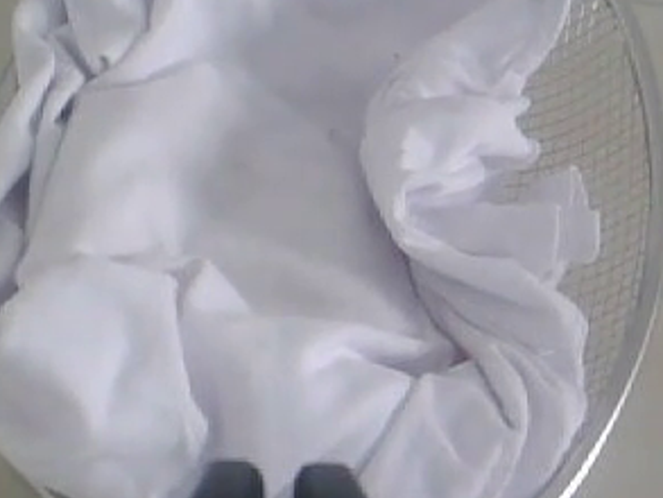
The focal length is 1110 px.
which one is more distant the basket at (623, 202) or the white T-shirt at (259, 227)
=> the basket
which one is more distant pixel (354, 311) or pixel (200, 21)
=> pixel (200, 21)
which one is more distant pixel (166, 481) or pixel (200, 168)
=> pixel (200, 168)
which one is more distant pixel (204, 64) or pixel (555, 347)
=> pixel (204, 64)
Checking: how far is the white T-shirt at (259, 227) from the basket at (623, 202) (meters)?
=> I get 0.137 m.
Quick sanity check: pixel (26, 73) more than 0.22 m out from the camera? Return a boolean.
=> True
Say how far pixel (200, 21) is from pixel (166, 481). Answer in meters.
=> Estimated: 0.169 m.
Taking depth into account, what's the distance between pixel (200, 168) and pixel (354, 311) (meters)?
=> roughly 0.071 m
